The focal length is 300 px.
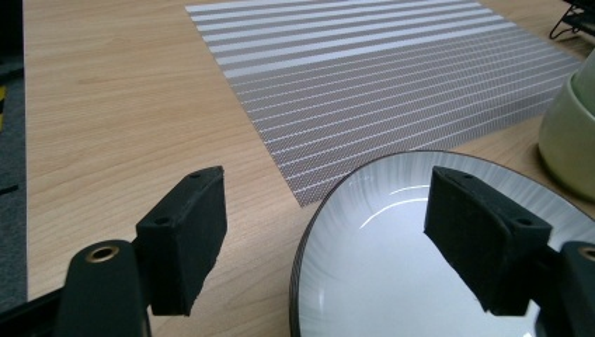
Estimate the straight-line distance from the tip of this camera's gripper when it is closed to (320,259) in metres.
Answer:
0.052

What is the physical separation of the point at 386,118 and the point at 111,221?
0.751ft

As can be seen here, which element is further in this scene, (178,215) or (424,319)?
(424,319)

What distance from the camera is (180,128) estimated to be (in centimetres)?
23.8

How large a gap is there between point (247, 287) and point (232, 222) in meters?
0.042

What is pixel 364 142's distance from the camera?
0.253 m

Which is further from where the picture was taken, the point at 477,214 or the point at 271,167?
the point at 271,167

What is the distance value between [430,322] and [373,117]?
6.80 inches

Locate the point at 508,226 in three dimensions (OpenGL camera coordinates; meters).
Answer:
(0.049, -0.013, -0.070)

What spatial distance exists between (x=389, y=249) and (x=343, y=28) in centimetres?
29.7

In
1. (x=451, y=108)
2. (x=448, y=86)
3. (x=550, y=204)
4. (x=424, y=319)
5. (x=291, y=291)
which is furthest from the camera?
(x=448, y=86)

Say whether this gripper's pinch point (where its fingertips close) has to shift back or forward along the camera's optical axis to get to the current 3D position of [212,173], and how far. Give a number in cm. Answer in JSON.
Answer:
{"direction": "back", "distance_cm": 2.1}

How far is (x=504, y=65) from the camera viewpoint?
1.217ft

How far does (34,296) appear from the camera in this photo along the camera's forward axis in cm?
15.4

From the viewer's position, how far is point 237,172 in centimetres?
22.0

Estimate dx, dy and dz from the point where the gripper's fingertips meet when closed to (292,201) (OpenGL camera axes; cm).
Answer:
(-1.4, -1.6, -9.7)

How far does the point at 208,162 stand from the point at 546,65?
435mm

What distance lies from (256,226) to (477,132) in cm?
22.4

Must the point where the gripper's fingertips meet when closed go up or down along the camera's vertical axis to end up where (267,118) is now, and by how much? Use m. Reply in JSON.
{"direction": "up", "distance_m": 0.049}

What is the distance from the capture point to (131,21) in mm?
326

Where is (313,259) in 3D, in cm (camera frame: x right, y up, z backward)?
(0.8, -4.2, -14.3)

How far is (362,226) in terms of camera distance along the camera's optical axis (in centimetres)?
17.6

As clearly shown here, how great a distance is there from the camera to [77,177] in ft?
0.656

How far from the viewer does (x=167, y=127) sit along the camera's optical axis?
238 millimetres

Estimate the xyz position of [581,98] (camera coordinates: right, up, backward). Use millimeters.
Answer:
(201, 50, -214)

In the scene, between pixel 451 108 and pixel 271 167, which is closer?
pixel 271 167

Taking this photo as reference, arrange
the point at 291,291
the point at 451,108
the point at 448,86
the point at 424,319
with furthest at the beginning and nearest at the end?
the point at 448,86
the point at 451,108
the point at 424,319
the point at 291,291
